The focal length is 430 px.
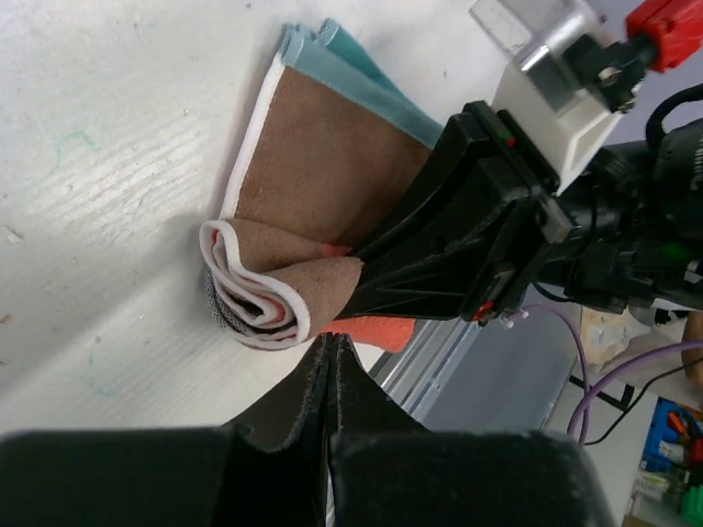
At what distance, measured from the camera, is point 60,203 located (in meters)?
0.150

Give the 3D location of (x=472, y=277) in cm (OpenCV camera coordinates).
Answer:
(5.7, 0.5, 21.3)

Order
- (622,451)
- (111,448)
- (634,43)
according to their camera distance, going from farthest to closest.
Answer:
(622,451), (634,43), (111,448)

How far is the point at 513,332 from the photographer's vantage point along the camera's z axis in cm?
55.5

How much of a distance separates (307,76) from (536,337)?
56.4 centimetres

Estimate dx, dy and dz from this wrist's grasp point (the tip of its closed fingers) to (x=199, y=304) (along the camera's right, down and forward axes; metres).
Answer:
(-0.067, -0.007, 0.053)

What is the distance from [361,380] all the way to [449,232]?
106 millimetres

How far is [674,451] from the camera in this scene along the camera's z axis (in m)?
2.000

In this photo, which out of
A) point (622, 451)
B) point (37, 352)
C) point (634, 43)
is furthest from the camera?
point (622, 451)

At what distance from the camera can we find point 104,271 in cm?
16.6

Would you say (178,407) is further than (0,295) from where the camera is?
Yes

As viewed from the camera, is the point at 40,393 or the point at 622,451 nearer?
the point at 40,393

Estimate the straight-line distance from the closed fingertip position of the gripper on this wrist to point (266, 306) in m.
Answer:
0.040

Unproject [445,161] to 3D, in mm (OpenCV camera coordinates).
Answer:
(39, -48, 193)

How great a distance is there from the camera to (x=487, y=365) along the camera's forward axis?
505 mm

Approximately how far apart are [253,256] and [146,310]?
0.166ft

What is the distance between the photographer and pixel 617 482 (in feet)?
6.359

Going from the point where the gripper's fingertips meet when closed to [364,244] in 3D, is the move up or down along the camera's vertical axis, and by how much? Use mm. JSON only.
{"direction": "up", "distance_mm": 36}

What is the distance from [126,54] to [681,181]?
23.3cm

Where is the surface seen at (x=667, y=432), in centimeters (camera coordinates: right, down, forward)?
(150.4, 80.4, 206.2)

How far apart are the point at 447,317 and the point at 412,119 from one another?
0.122 m

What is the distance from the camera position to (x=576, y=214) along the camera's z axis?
20.1cm

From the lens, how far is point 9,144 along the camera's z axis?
136mm

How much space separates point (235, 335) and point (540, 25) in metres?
0.166

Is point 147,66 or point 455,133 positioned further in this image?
point 455,133

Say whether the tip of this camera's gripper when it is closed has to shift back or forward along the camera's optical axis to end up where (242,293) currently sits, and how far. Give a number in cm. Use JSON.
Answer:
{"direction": "forward", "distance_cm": 2.9}

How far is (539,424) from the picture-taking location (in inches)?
30.65
